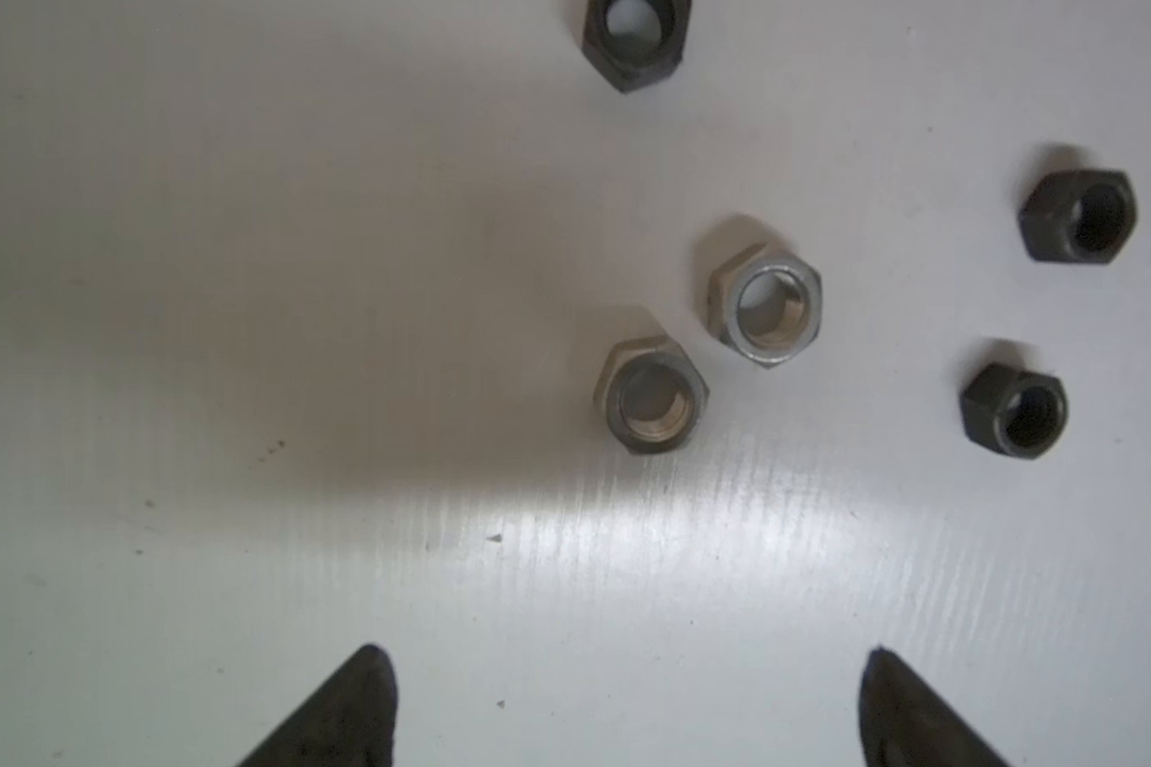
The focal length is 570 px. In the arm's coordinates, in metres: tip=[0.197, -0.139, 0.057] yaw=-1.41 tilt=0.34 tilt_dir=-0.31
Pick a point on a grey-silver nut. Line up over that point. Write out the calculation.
Grey-silver nut: pixel (762, 287)
Spot straight below the gripper: (591, 540)
Offset right in the picture ~ 0.041 m
Offset up in the picture ~ 0.060 m
Picture right, in the arm's axes = (cos(yaw), sin(yaw)) = (cos(-1.41), sin(-1.41)) = (0.160, -0.987)
Picture up, in the arm's axes = (-sin(yaw), cos(yaw)) = (0.987, 0.160)
Move = offset right * picture right + offset up * picture up = 0.041 * (0.160, -0.987) + 0.060 * (0.987, 0.160) = (0.066, -0.031) m
Goal = tip + move = (0.197, -0.139) + (0.066, -0.031) = (0.263, -0.170) m
Distance to move = sqrt(0.066**2 + (-0.031)**2) = 0.073 m
Lined up already (within 0.02 m)? 0.073 >= 0.02, so no
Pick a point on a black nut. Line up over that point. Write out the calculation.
Black nut: pixel (632, 48)
Spot straight below the gripper: (591, 540)
Offset right in the picture ~ 0.009 m
Offset up in the picture ~ 0.108 m
Picture right, in the arm's axes = (cos(yaw), sin(yaw)) = (cos(-1.41), sin(-1.41)) = (0.160, -0.987)
Picture up, in the arm's axes = (-sin(yaw), cos(yaw)) = (0.987, 0.160)
Move = offset right * picture right + offset up * picture up = 0.009 * (0.160, -0.987) + 0.108 * (0.987, 0.160) = (0.108, 0.008) m
Goal = tip + move = (0.197, -0.139) + (0.108, 0.008) = (0.305, -0.131) m
Distance to move = sqrt(0.108**2 + 0.008**2) = 0.108 m
Lined up already (within 0.02 m)? 0.108 >= 0.02, so no
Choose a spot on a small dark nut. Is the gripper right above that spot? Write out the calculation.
Small dark nut: pixel (1015, 403)
Spot straight below the gripper: (591, 540)
Offset right in the picture ~ 0.109 m
Offset up in the picture ~ 0.032 m
Picture right, in the arm's axes = (cos(yaw), sin(yaw)) = (cos(-1.41), sin(-1.41)) = (0.160, -0.987)
Picture up, in the arm's axes = (-sin(yaw), cos(yaw)) = (0.987, 0.160)
Move = offset right * picture right + offset up * picture up = 0.109 * (0.160, -0.987) + 0.032 * (0.987, 0.160) = (0.049, -0.102) m
Goal = tip + move = (0.197, -0.139) + (0.049, -0.102) = (0.246, -0.241) m
Distance to move = sqrt(0.049**2 + (-0.102)**2) = 0.113 m
Lined up (within 0.02 m)? 0.113 >= 0.02, so no
